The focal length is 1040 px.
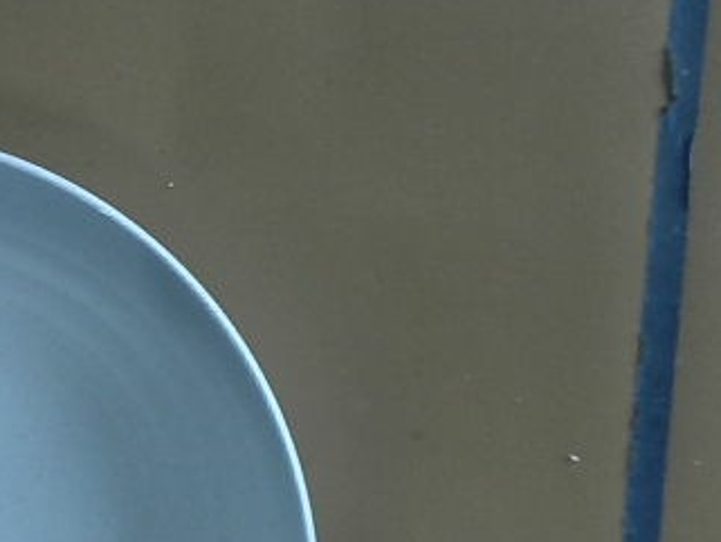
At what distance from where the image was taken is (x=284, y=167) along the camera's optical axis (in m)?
0.281

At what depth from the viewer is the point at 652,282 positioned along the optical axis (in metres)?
0.276

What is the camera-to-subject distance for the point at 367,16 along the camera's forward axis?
0.277 metres

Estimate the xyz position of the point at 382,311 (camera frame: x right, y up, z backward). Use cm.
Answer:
(0.6, -1.1, -28.1)

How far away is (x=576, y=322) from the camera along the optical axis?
0.913 ft

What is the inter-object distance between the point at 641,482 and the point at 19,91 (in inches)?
7.85

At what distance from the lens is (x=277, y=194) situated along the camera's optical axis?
28.2 cm

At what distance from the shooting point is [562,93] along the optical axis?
275 millimetres

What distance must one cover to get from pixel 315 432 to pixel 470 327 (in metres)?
0.051

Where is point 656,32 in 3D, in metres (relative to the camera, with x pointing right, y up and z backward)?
(0.078, 0.063, -0.273)

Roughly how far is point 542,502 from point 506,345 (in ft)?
0.144

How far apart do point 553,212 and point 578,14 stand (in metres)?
0.053

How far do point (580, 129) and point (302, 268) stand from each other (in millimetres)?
83

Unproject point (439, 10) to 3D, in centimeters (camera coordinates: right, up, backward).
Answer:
(2.1, 7.0, -27.6)

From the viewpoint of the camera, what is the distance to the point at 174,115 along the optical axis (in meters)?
0.282

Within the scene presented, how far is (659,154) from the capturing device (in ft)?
0.900

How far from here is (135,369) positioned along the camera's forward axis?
277 mm

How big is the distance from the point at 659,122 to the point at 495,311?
0.066m
